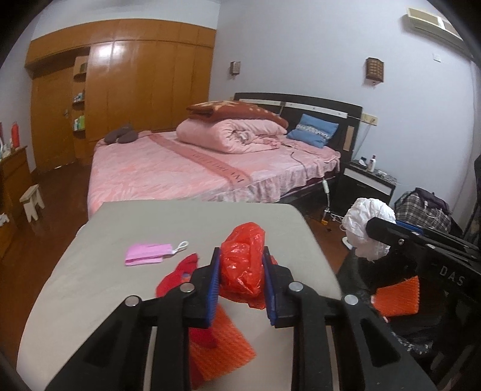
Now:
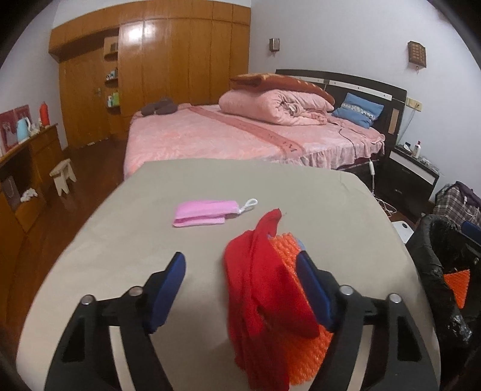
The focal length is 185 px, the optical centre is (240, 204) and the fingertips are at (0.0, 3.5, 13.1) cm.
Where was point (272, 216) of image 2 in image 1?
[189, 260]
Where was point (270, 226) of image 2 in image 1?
[188, 268]
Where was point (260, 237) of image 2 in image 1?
[176, 277]
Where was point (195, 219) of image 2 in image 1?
[141, 259]
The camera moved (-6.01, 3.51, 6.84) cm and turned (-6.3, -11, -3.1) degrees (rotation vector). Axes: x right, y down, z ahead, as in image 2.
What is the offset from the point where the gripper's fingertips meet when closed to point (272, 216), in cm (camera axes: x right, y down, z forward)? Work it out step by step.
Match in image 1: (189, 260)
Lens distortion: too large to triangulate
Depth ≈ 19.1 cm
Right of the camera = (x − centre x) × depth / focal length = (272 − 240) × 19.1 / 185 = 3.3 cm
Down from the camera = (y − centre y) × depth / focal length = (216 − 204) × 19.1 / 185 = 1.2 cm
Offset = (right, down, depth) − fingertips = (3.3, 1.2, 19.1) − (0.0, 3.5, 13.1) = (3.3, -2.3, 6.0) cm
Between the fingers? no
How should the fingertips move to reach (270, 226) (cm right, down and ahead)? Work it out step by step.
Match in image 1: (188, 268)
Lens distortion: too large to triangulate
Depth ≈ 17.9 cm
Right of the camera = (x − centre x) × depth / focal length = (270 − 240) × 17.9 / 185 = 2.9 cm
Down from the camera = (y − centre y) × depth / focal length = (226 − 204) × 17.9 / 185 = 2.1 cm
Offset = (right, down, depth) − fingertips = (2.9, 2.1, 17.9) − (0.0, 3.5, 13.1) = (2.9, -1.4, 4.8) cm
Between the fingers? no
